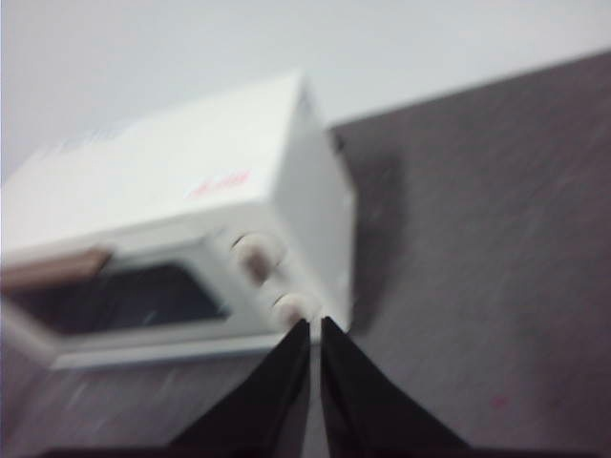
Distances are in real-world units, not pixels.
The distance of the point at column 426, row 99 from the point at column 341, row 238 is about 0.377 m.
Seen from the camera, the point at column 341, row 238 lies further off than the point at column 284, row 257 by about 0.110 m.
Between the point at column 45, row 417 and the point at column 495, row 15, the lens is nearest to the point at column 45, row 417.
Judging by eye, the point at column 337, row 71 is 0.680 m from the camera.
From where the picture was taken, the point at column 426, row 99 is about 0.695 m away.
